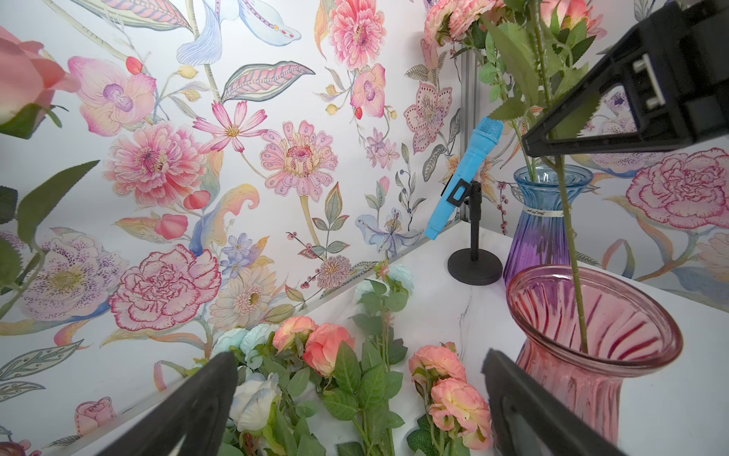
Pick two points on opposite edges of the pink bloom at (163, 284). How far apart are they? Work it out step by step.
True span ≈ 12.7 cm
Edges: (151, 253), (179, 323)
Apparent span = √((179 − 151)² + (323 − 253)²) = 75 px
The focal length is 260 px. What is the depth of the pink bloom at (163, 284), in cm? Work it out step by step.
Distance from the camera = focal length × true span / apparent span = 260 × 12.7 / 75 = 44.0 cm
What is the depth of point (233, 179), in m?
0.432
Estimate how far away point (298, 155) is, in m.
0.483
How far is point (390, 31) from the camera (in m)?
0.523
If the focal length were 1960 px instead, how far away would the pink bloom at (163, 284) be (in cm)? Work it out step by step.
Distance from the camera = focal length × true span / apparent span = 1960 × 12.7 / 75 = 331.9 cm
